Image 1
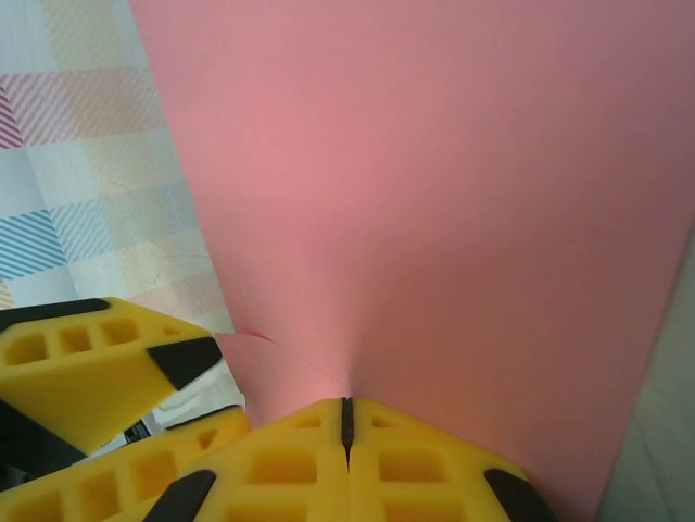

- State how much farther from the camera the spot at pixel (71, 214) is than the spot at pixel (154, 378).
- 24.1 cm.
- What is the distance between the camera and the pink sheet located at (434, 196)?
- 5.9 cm.
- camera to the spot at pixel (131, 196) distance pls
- 18.9 cm.
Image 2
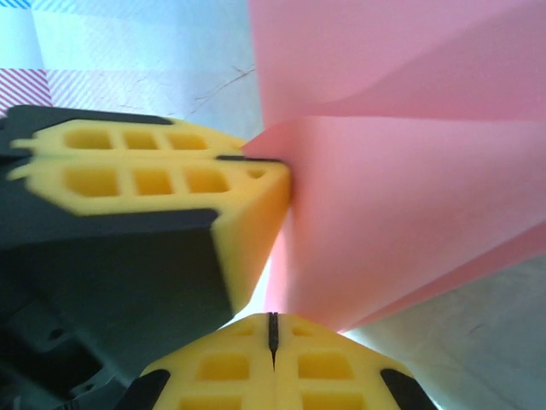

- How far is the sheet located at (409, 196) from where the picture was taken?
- 7.1 cm.
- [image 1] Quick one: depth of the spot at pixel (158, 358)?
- 13.4 cm.
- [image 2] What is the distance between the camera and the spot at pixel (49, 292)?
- 5.7 cm.
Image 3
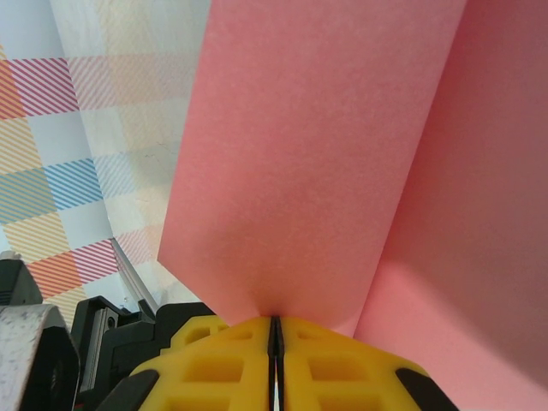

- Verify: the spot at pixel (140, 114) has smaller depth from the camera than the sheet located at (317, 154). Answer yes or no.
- No.
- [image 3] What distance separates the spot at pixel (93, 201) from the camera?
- 62.9 cm.
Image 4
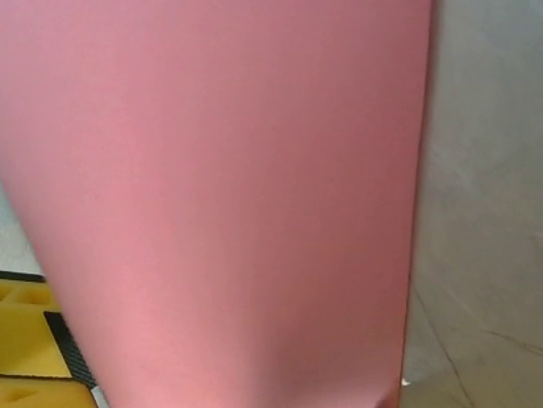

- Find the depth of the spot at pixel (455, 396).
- 7.4 cm.
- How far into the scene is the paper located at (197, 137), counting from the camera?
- 8.2 cm.
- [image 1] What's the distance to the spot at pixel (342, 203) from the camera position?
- 7.4 cm.
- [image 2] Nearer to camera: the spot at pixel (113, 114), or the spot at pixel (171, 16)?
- The spot at pixel (113, 114).
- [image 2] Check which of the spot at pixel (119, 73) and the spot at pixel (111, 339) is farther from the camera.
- The spot at pixel (119, 73).
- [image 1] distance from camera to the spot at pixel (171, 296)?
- 19.3 cm.
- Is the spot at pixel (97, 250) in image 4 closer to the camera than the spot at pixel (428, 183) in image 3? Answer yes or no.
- No.
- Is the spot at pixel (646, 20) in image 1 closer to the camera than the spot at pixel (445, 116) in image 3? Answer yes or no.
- Yes.
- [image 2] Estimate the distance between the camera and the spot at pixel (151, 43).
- 16.6 cm.
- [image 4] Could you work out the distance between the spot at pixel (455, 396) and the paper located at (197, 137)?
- 5.6 cm.
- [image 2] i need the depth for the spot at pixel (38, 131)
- 7.6 cm.
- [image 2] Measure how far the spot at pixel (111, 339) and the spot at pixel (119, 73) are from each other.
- 19.4 cm.
